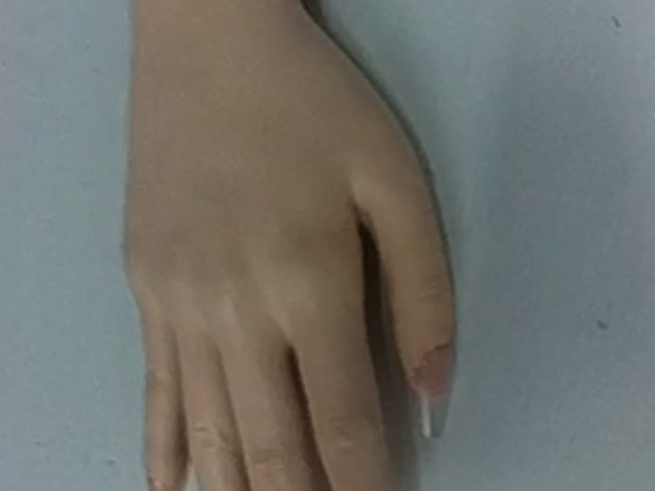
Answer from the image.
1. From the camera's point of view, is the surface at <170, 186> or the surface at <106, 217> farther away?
My answer is the surface at <106, 217>.
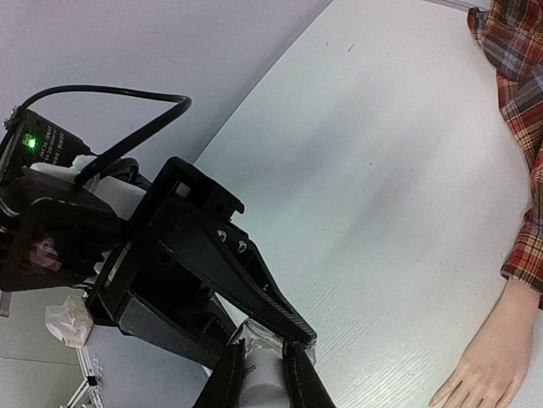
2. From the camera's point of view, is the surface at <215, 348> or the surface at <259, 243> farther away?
My answer is the surface at <259, 243>.
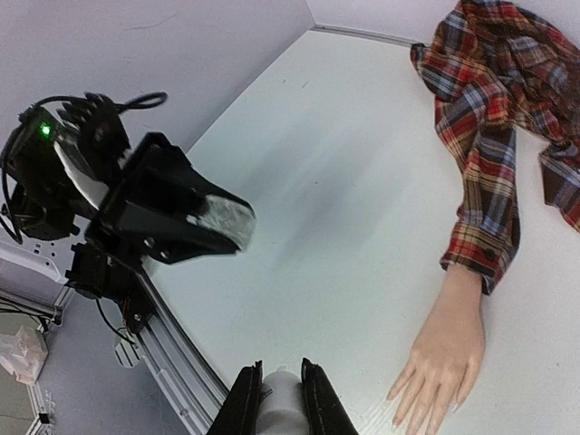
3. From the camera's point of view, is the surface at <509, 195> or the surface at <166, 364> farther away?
My answer is the surface at <166, 364>.
